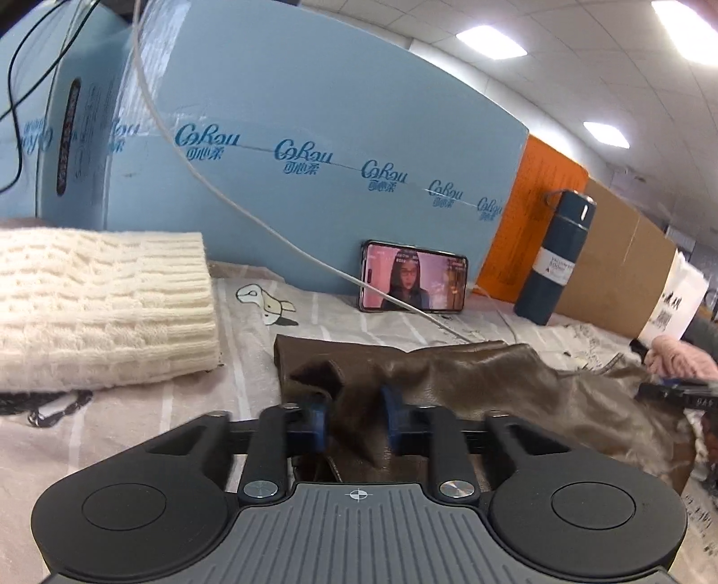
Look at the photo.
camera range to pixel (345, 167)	29.3cm
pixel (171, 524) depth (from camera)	4.4cm
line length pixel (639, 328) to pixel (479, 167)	67.1cm
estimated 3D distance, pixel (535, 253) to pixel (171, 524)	59.5cm
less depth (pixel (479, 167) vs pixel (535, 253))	pixel (479, 167)
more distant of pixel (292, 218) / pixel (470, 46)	pixel (470, 46)
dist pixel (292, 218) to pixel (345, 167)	6.8cm
